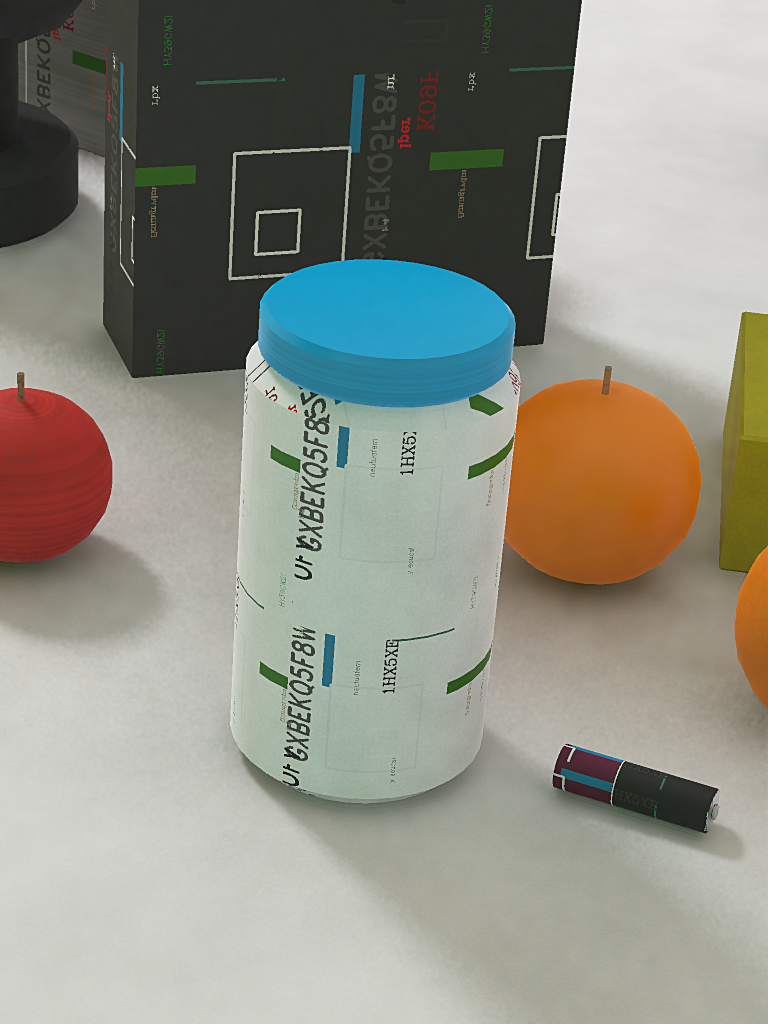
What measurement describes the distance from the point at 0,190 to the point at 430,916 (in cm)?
50.5

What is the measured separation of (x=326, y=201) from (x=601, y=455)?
21.3 centimetres

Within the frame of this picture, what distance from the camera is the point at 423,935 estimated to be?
654 millimetres

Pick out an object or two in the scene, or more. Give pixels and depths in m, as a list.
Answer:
- battery [636,788]: 0.705 m

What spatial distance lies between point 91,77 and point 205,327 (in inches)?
10.39

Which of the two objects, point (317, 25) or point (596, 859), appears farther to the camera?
point (317, 25)

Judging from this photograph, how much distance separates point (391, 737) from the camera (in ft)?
2.26

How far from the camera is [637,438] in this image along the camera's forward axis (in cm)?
79.6

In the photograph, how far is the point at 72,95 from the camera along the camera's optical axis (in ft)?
3.86

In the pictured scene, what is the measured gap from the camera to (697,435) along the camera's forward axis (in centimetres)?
94.6

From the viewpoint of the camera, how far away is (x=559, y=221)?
45.10 inches

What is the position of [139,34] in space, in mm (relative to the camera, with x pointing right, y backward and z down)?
(-94, -885, -184)

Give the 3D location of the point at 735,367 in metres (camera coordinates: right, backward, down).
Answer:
(0.140, -0.916, -0.058)

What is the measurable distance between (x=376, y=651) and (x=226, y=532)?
7.36 inches

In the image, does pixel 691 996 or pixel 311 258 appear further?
pixel 311 258

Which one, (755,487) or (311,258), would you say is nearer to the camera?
(755,487)

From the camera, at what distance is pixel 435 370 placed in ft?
2.08

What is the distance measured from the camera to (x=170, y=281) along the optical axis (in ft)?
3.08
